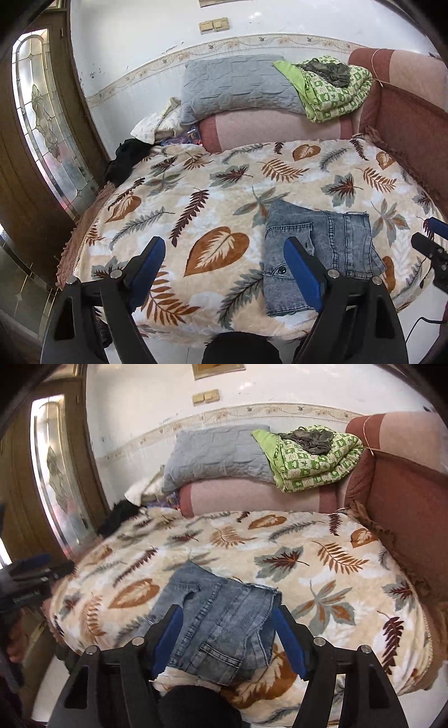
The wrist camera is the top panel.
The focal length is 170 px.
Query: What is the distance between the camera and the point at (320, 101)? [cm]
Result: 54.7 centimetres or so.
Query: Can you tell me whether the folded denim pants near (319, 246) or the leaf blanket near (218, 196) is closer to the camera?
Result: The folded denim pants is closer to the camera.
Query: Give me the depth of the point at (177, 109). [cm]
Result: It's about 82.6 centimetres away.
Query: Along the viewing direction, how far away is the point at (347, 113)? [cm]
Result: Around 66.5 centimetres.
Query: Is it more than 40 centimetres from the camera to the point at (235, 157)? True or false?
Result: True.
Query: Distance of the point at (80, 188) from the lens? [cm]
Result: About 88.1 centimetres.
